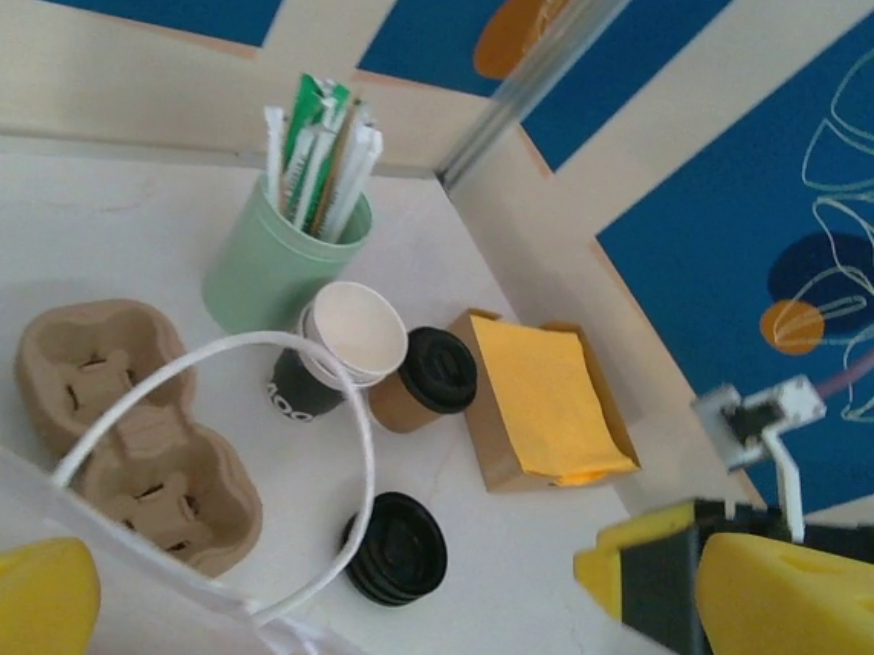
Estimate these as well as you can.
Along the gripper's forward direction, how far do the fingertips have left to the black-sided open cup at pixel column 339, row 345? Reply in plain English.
Only counting the approach direction, the black-sided open cup at pixel column 339, row 345 is forward of the fingertip plane by 35.3 cm.
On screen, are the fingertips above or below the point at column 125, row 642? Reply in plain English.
In the picture, the fingertips are above the point at column 125, row 642.
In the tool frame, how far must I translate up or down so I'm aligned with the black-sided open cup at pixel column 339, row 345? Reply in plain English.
The up/down offset of the black-sided open cup at pixel column 339, row 345 from the tool axis, in the gripper's frame, is 13.2 cm down.
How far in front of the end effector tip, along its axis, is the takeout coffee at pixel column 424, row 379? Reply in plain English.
The along-axis distance from the fingertips to the takeout coffee at pixel column 424, row 379 works out to 40.4 cm.
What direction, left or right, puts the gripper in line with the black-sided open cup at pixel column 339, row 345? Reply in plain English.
In the photo, the black-sided open cup at pixel column 339, row 345 is found to the left of the gripper.
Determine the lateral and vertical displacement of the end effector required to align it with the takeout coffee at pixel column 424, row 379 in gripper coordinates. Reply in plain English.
To line the gripper up with the takeout coffee at pixel column 424, row 379 in its own frame, it should move 3.0 cm to the right and 19.1 cm down.
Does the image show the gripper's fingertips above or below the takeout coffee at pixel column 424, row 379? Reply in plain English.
The gripper's fingertips appear below the takeout coffee at pixel column 424, row 379 in the image.
